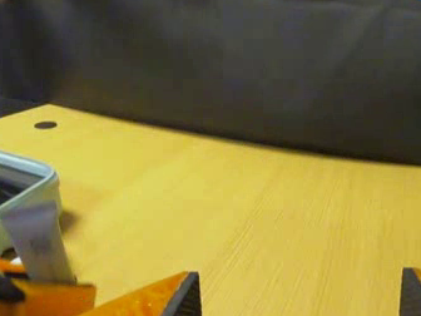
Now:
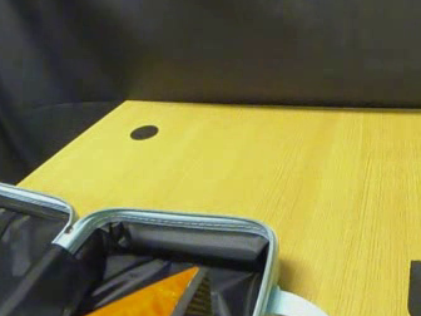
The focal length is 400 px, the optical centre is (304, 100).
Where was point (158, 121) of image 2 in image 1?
[60, 119]
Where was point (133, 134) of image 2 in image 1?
[36, 125]
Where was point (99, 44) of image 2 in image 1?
[34, 50]
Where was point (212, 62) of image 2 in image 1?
[108, 78]
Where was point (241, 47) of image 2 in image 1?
[129, 68]
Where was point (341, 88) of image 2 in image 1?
[201, 115]
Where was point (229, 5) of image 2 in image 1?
[126, 32]
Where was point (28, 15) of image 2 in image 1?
out of view
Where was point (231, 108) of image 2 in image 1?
[117, 121]
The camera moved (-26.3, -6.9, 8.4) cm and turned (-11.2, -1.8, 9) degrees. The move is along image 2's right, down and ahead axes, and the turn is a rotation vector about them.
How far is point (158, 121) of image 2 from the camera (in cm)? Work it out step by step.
Match in image 1: (60, 119)
Lens distortion: too large to triangulate
Estimated depth: about 76.4 cm
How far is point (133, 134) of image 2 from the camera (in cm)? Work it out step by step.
Match in image 1: (36, 125)
Lens distortion: too large to triangulate
Estimated depth: about 71.6 cm
